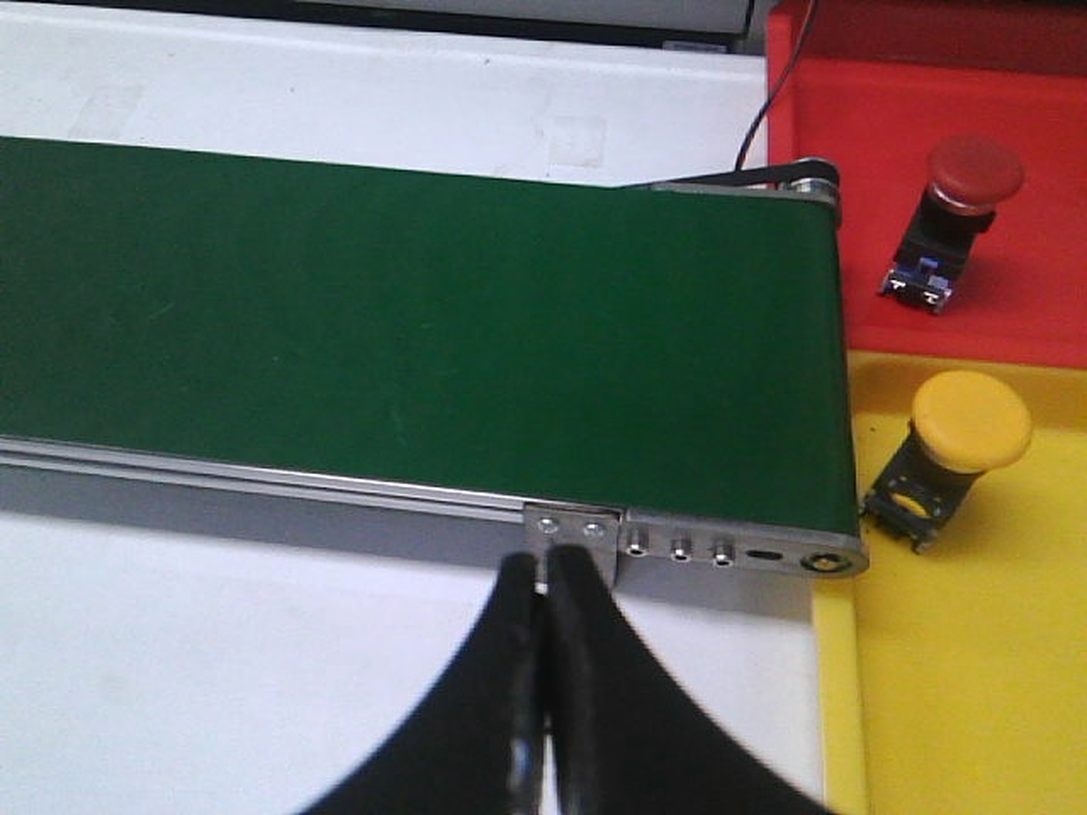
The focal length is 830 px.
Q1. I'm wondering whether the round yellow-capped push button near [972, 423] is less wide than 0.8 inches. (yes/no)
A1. No

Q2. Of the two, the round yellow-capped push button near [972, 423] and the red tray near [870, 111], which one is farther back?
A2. red tray

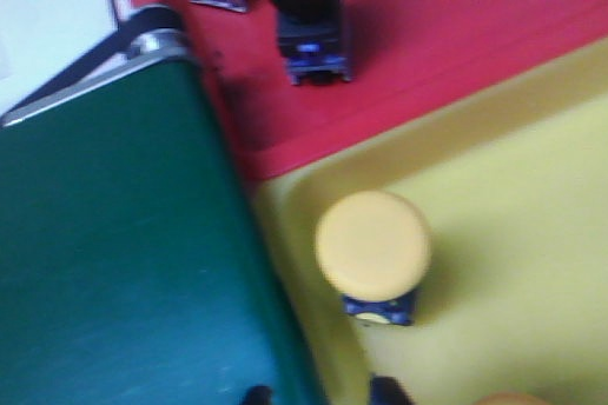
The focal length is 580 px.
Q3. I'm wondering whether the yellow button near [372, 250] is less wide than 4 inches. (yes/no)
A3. Yes

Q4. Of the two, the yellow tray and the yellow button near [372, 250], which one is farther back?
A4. yellow tray

